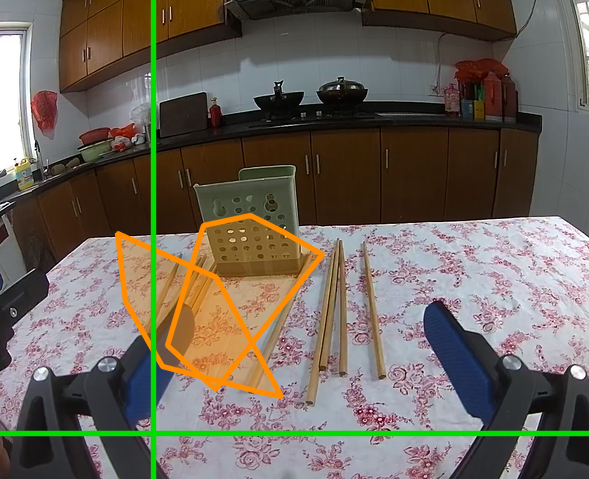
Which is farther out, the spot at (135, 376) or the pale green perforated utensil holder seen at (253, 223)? pale green perforated utensil holder seen at (253, 223)
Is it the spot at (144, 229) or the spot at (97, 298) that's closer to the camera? spot at (97, 298)
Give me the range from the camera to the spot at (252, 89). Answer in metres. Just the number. 1.77
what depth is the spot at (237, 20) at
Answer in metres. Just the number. 1.45
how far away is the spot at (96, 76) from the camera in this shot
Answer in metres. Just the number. 1.50
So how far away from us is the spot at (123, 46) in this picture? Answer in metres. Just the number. 1.32
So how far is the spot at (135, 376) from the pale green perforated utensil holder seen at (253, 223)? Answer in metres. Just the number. 0.30
